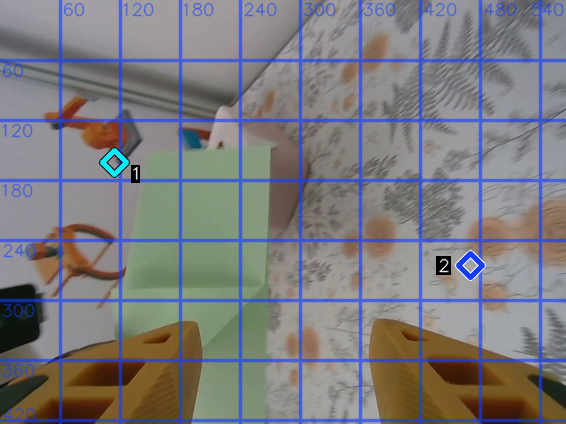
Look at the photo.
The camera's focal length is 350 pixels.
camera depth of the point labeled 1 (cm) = 75
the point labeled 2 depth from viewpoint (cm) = 25
